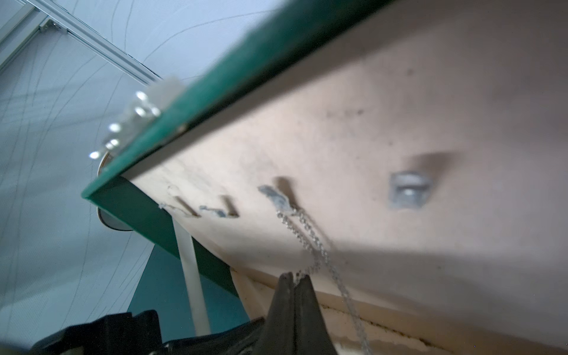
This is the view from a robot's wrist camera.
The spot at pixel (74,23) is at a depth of 47.6cm.
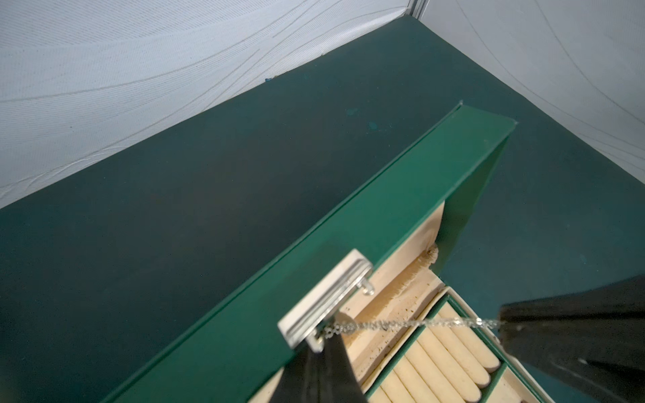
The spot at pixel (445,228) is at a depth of 17.2cm.
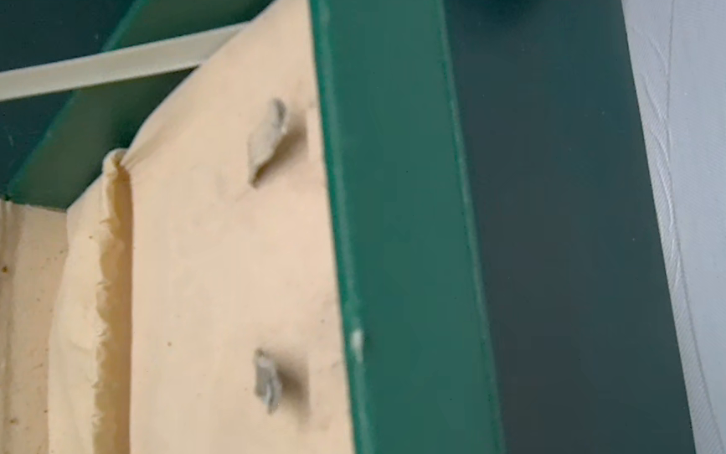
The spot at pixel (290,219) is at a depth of 11.0cm.
